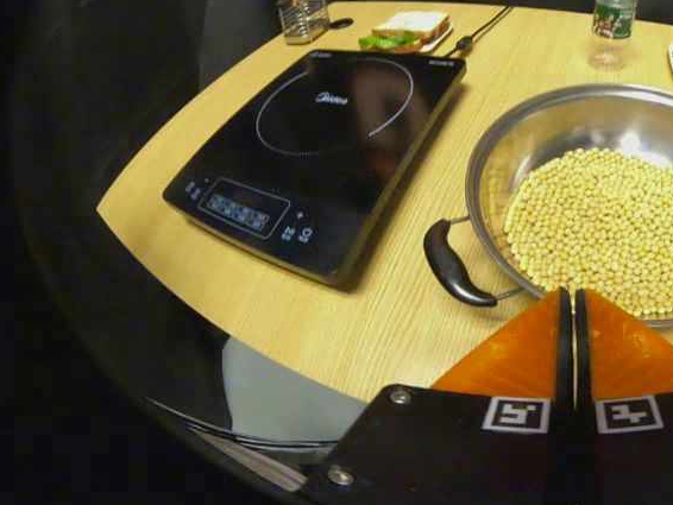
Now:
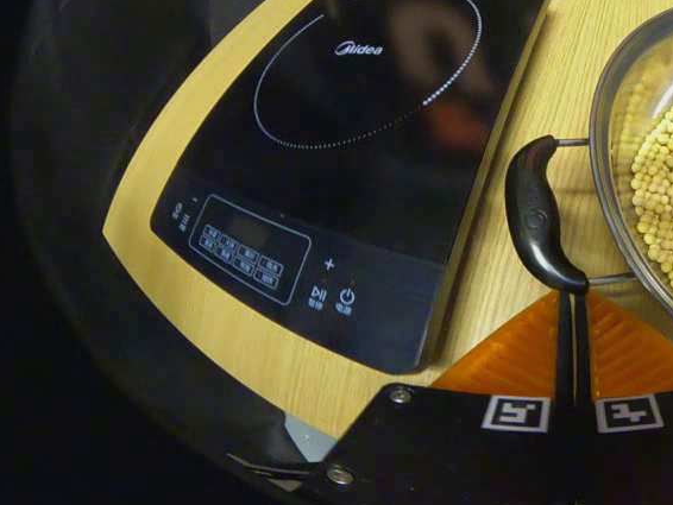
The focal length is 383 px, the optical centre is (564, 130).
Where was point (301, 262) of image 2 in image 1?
[281, 214]
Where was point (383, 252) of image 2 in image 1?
[332, 210]
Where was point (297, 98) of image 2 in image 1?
[289, 124]
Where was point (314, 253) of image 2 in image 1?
[291, 209]
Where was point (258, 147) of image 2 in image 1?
[260, 151]
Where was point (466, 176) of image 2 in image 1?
[386, 173]
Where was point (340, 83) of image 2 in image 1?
[318, 118]
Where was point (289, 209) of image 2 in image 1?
[278, 187]
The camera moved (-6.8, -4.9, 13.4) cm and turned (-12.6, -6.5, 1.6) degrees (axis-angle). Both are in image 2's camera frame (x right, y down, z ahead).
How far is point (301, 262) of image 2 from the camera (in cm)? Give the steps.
Match in image 1: (281, 214)
Lens distortion: too large to triangulate
Estimated depth ≈ 15.3 cm
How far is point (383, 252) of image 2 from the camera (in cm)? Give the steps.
Match in image 1: (332, 210)
Lens distortion: too large to triangulate
Estimated depth ≈ 16.2 cm
